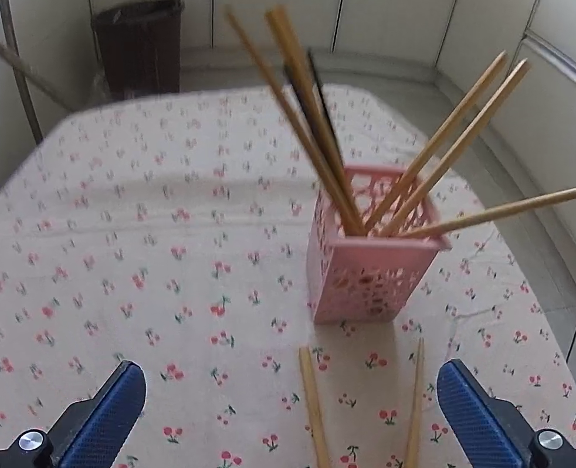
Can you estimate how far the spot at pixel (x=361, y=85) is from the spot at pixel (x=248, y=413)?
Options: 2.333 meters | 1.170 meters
1.170 meters
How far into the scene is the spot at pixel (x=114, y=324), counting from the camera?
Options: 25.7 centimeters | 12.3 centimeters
25.7 centimeters
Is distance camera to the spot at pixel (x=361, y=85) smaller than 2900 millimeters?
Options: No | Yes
Yes
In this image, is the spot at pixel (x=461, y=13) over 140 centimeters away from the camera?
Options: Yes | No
No
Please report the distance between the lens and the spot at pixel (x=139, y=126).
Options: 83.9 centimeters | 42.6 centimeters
42.6 centimeters
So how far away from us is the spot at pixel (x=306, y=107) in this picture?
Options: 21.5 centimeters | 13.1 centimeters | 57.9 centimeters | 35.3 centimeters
21.5 centimeters
